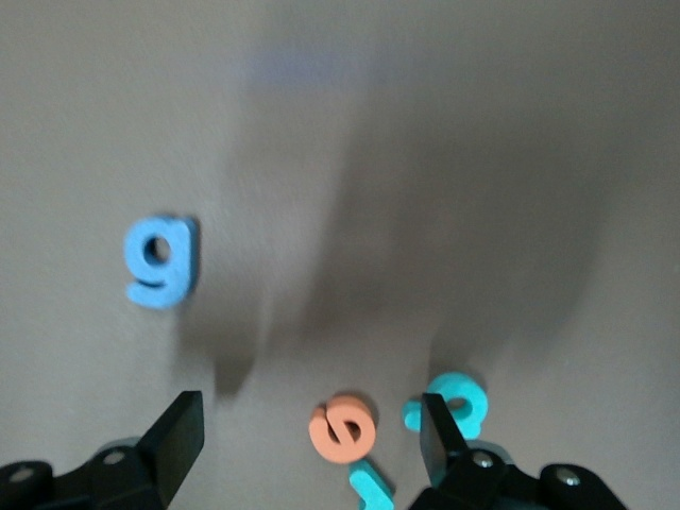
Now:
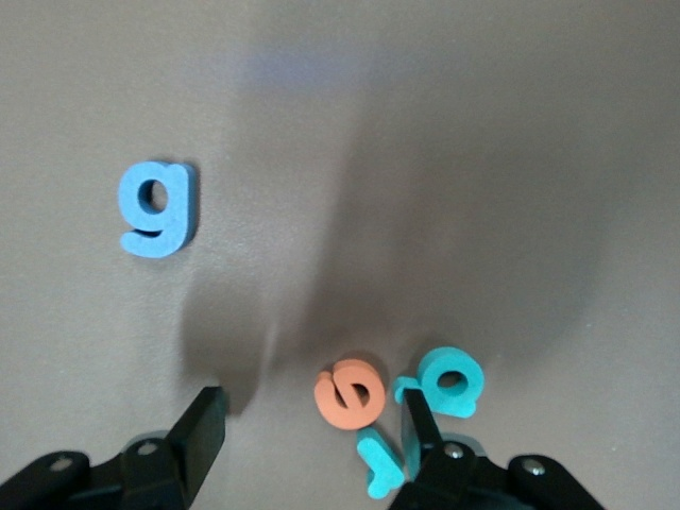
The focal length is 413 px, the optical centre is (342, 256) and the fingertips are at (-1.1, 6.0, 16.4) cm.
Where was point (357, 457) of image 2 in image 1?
[350, 488]
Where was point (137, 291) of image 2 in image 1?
[143, 336]
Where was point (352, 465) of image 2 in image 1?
[344, 495]
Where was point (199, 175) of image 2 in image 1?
[200, 228]
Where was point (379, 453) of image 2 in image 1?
[371, 484]
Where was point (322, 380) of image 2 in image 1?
[316, 418]
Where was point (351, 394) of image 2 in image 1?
[343, 431]
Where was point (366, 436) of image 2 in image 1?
[357, 468]
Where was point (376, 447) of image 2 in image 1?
[368, 479]
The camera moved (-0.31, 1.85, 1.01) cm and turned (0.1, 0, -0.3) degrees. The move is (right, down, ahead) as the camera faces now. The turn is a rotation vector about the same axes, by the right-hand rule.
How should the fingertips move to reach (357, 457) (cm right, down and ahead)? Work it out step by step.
Same point in image 1: (350, 488)
Lens distortion: small
With the camera's turn undone = (350, 488) rotated by (-0.1, 0, 0.3) degrees = (349, 489)
Parallax in y = 489 - 457 = 32 px
Pixels from centre = 489 - 256 = 233 px
Depth = (focal length * move down - pixels from centre * move ahead) / parallax = (413 * 1.85 - 233 * 1.01) / 32 = (764.05 - 235.33) / 32 = 528.72 / 32 = 16.5 cm
Right of the camera = (x - centre x) * depth / focal length = (357 - 342) * 16.5 / 413 = 0.6 cm
Down from the camera = (y - centre y) * depth / focal length = (457 - 256) * 16.5 / 413 = 8.0 cm
Offset = (right, down, depth) - fingertips = (0.6, 8.0, 16.5) - (-1.1, 6.0, 16.4) = (1.7, 2.0, 0.1) cm
Between the fingers? no
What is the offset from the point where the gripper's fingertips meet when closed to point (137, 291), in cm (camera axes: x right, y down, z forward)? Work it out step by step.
Same point in image 1: (143, 336)
Lens distortion: small
With the camera's turn undone = (143, 336) rotated by (-0.1, 0, 0.3) degrees = (143, 336)
Parallax in y = 336 - 291 = 45 px
Pixels from centre = 336 - 256 = 80 px
Depth = (focal length * move down - pixels from centre * move ahead) / parallax = (413 * 1.85 - 80 * 1.01) / 45 = (764.05 - 80.8) / 45 = 683.25 / 45 = 15.2 cm
Right of the camera = (x - centre x) * depth / focal length = (137 - 342) * 15.2 / 413 = -7.5 cm
Down from the camera = (y - centre y) * depth / focal length = (291 - 256) * 15.2 / 413 = 1.3 cm
Offset = (right, down, depth) - fingertips = (-7.5, 1.3, 15.2) - (-1.1, 6.0, 16.4) = (-6.4, -4.7, -1.2) cm
Between the fingers? no
